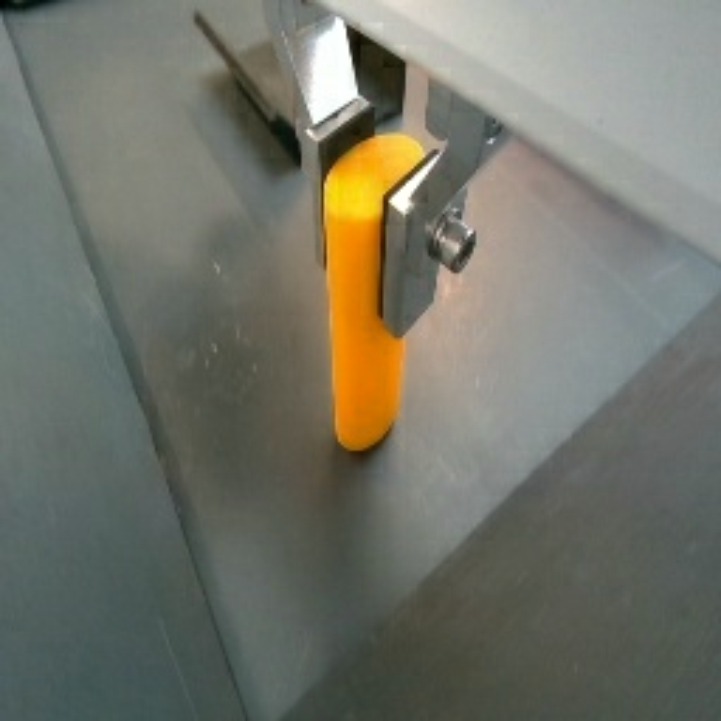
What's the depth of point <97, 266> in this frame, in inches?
Its depth is about 10.1 in.
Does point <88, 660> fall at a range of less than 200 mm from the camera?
Yes.
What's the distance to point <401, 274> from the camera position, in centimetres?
It's about 12.9 cm away.
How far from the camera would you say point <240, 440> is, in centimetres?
20.6 cm or so.
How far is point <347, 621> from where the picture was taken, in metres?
That's 0.172 m.
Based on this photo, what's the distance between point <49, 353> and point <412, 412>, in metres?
roughly 0.162 m
